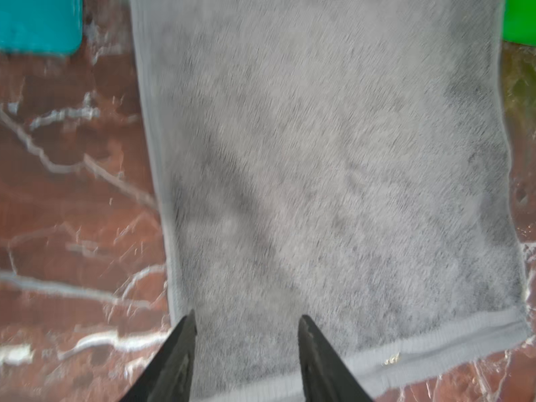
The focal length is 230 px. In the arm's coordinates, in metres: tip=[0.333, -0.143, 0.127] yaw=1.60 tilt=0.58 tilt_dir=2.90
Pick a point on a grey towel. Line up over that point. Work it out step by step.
Grey towel: pixel (326, 174)
Where the gripper would land: (221, 270)
Gap right in the image ≈ 0.107 m
Gap up in the image ≈ 0.087 m
Image right, in the arm's axes = (cos(yaw), sin(yaw)) = (cos(1.60), sin(1.60)) = (-0.029, 1.000)
Image up, in the arm's axes = (-sin(yaw), cos(yaw)) = (-1.000, -0.029)
Move = gap right * image right + gap up * image up = 0.107 * (-0.029, 1.000) + 0.087 * (-1.000, -0.029) = (-0.090, 0.104) m
Goal = tip + move = (0.333, -0.143) + (-0.090, 0.104) = (0.243, -0.039) m
Distance to move = sqrt((-0.090)^2 + 0.104^2) = 0.138 m
Lined up before the move (within 0.02 m)? 0.138 >= 0.02, so no
